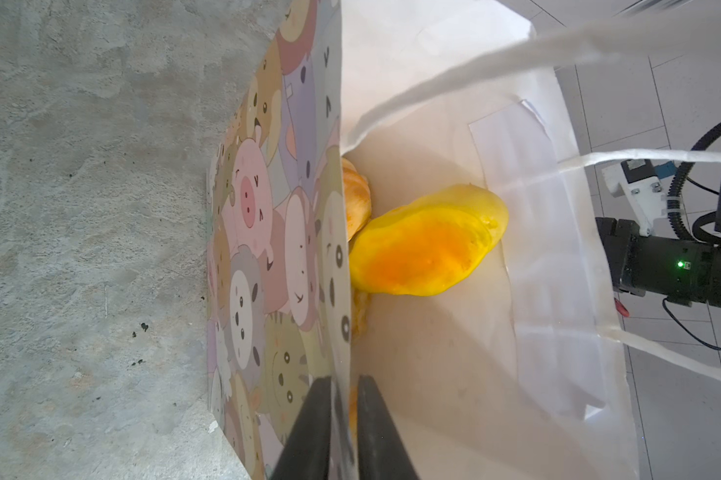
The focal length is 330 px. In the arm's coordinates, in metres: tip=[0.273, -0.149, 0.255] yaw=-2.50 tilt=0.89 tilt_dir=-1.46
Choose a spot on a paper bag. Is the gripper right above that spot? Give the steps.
Paper bag: pixel (495, 371)
Going straight down, the gripper lands at: (244, 346)
Offset right in the image ~ 0.135 m
Offset up in the image ~ -0.017 m
Image right, in the arm's axes = (cos(yaw), sin(yaw)) = (cos(-2.50), sin(-2.50)) = (-0.801, -0.598)
Image up, in the arm's axes = (-sin(yaw), cos(yaw)) = (0.598, -0.801)
Move = offset right * image right + offset up * image up = 0.135 * (-0.801, -0.598) + (-0.017) * (0.598, -0.801) = (-0.118, -0.067) m
Goal = tip + move = (0.273, -0.149) + (-0.118, -0.067) = (0.155, -0.216) m
Length of the move = sqrt((-0.118)**2 + (-0.067)**2) = 0.136 m
Lined up (within 0.02 m)? 0.136 >= 0.02, so no
